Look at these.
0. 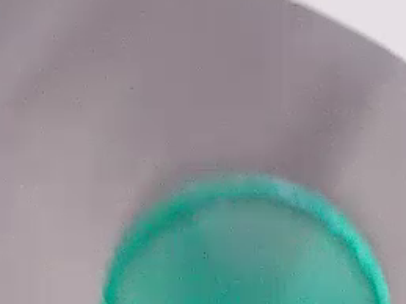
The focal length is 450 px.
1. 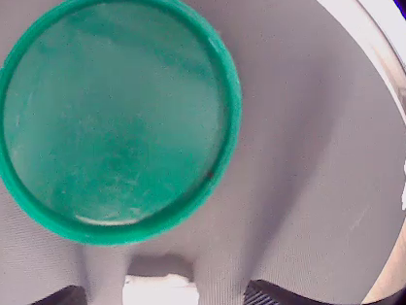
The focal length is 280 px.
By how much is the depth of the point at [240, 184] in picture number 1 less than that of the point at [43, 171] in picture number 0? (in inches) 1.9 inches
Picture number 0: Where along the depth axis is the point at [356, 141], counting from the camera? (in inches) 5.1 inches
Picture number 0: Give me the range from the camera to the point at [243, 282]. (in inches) 4.8 inches
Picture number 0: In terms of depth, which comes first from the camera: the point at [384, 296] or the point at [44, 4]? the point at [384, 296]
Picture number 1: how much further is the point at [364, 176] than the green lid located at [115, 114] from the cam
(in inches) 0.8 inches
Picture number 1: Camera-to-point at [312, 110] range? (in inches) 3.7 inches
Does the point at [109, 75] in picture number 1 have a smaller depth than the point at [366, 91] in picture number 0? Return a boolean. true
